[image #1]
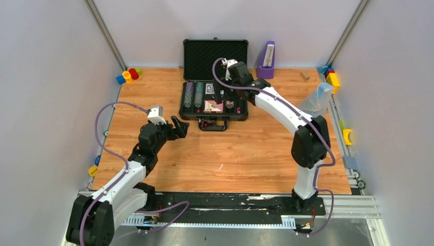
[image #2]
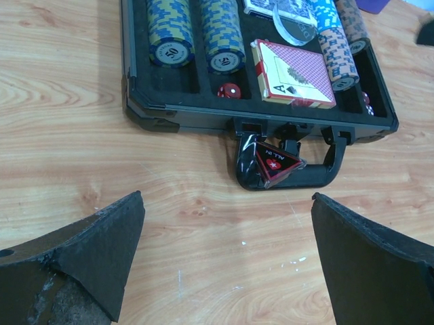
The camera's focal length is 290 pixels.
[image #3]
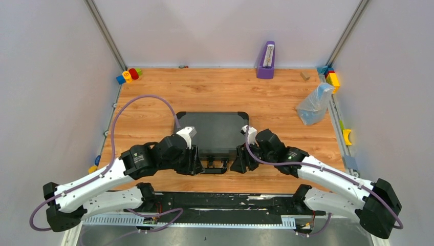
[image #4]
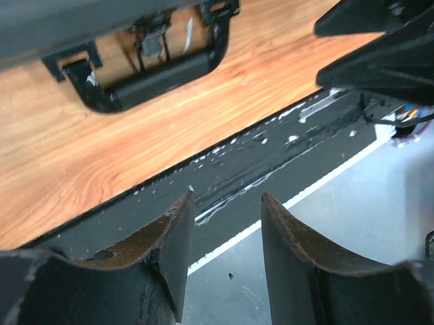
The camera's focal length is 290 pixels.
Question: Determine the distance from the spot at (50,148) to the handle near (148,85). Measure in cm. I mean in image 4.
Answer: 9.9 cm.

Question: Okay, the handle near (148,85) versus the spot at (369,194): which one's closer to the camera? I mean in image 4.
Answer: The handle near (148,85).

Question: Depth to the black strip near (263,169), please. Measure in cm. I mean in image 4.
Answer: 36.5 cm.

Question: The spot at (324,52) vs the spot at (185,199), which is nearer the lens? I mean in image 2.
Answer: The spot at (185,199).

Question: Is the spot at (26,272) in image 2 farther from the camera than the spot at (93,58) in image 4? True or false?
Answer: False.

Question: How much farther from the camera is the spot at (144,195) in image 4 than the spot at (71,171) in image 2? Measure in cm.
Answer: 6.4 cm.

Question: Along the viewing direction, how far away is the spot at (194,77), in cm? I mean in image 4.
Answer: 27.2 cm.

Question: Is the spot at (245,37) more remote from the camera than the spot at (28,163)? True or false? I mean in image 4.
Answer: True.

